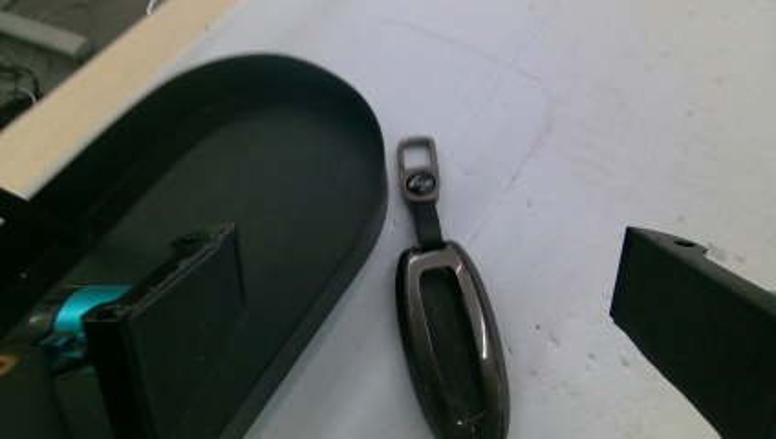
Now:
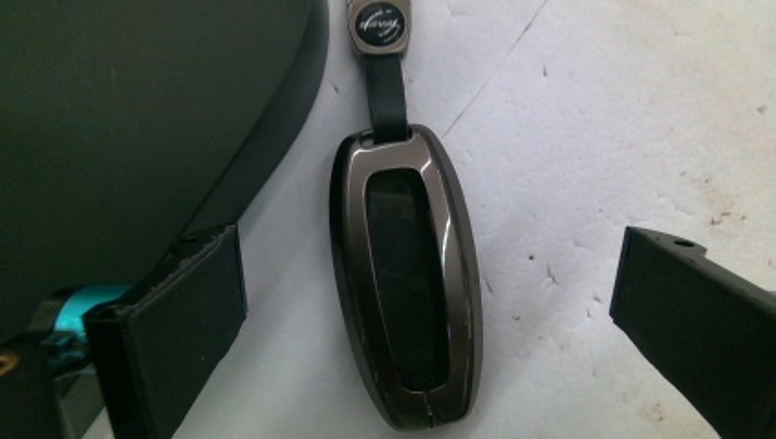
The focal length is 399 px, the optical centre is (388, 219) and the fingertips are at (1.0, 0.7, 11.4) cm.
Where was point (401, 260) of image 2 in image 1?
[446, 328]
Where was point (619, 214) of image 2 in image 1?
[596, 293]
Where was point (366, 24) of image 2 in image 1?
[412, 184]
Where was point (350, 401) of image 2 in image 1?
out of view
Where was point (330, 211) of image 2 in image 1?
[396, 297]
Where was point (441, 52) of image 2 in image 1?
[460, 197]
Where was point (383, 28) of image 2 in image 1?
[423, 185]
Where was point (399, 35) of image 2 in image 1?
[433, 189]
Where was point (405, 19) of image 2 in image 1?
[436, 179]
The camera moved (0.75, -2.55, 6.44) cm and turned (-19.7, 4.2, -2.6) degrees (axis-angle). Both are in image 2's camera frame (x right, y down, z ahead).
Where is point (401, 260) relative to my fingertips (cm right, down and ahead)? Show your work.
Same point in image 1: (446, 328)
Lens distortion: small
With the camera's turn undone = (446, 328) rotated by (19.7, -4.2, 2.6) degrees = (413, 190)
Shift in y = 190 - 260 = -70 px
Pixels from centre = 190 - 219 = -29 px
Depth = (focal length · move down - pixels from centre · move ahead) / shift = (399 · (-2.55) - (-29) · 6.44) / (-70) = (-1017.45 - (-186.76)) / (-70) = -830.69 / (-70) = 11.9 cm
Right of the camera = (x - centre x) · depth / focal length = (401 - 388) · 11.9 / 399 = 0.4 cm
Down from the camera = (y - centre y) · depth / focal length = (260 - 219) · 11.9 / 399 = 1.2 cm
From the fingertips = (right, down, depth) - fingertips = (0.4, 1.2, 11.9) - (1.0, 0.7, 11.4) = (-0.6, 0.5, 0.5) cm
Between the fingers? yes
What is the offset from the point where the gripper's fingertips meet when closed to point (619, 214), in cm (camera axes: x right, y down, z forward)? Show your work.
Same point in image 1: (596, 293)
Lens distortion: small
With the camera's turn undone = (596, 293) rotated by (19.7, -4.2, 2.6) degrees = (558, 163)
Shift in x = 558 - 619 = -61 px
Pixels from centre = 558 - 388 = 170 px
Depth = (focal length · move right - pixels from centre · move ahead) / shift = (399 · 0.75 - 170 · 6.44) / (-61) = (299.25 - 1094.8) / (-61) = -795.55 / (-61) = 13.0 cm
Right of the camera = (x - centre x) · depth / focal length = (619 - 388) · 13.0 / 399 = 7.5 cm
Down from the camera = (y - centre y) · depth / focal length = (214 - 219) · 13.0 / 399 = -0.2 cm
From the fingertips = (right, down, depth) - fingertips = (7.5, -0.2, 13.0) - (1.0, 0.7, 11.4) = (6.5, -0.9, 1.6) cm
Between the fingers? no
